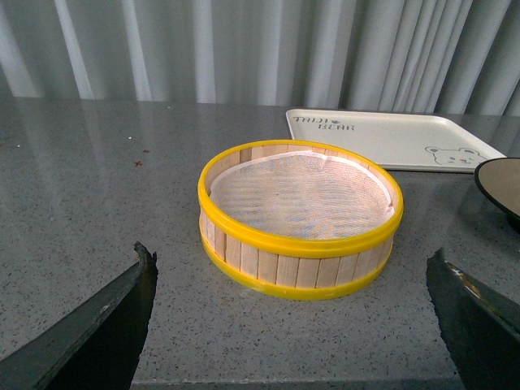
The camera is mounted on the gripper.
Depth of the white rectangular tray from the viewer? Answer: 25 in.
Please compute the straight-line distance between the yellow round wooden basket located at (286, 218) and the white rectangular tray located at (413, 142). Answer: 17 in.
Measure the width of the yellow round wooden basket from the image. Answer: 8 in.
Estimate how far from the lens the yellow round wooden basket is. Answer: 14 in.
